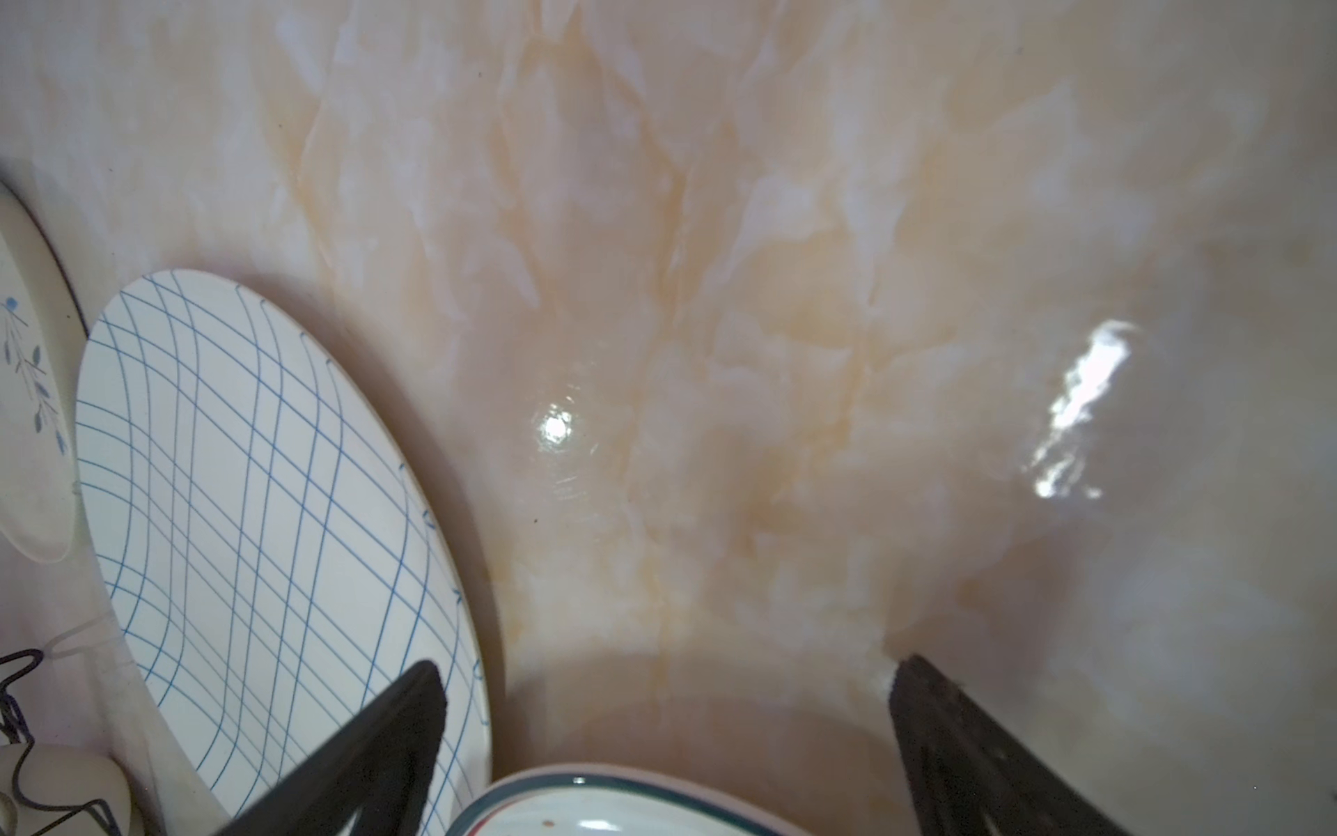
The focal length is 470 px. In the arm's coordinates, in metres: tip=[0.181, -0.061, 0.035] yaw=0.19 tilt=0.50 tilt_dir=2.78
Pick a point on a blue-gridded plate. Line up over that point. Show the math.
Blue-gridded plate: pixel (253, 507)
Going straight down, the gripper lands at: (704, 611)
Error right in the image ≈ -0.187 m
Error up in the image ≈ -0.001 m
Image right, in the arm's axes = (cos(yaw), sin(yaw)) = (cos(0.19), sin(0.19)) = (0.982, 0.189)
Image up, in the arm's axes = (-sin(yaw), cos(yaw)) = (-0.189, 0.982)
Move = error right × image right + error up × image up = -0.187 × (0.982, 0.189) + (-0.001) × (-0.189, 0.982) = (-0.183, -0.036) m
Goal = tip + move = (0.181, -0.061) + (-0.183, -0.036) = (-0.002, -0.097) m
Length of the move = √((-0.183)² + (-0.036)²) = 0.187 m
Lined up before the move (within 0.02 m)? 0.187 ≥ 0.02, so no
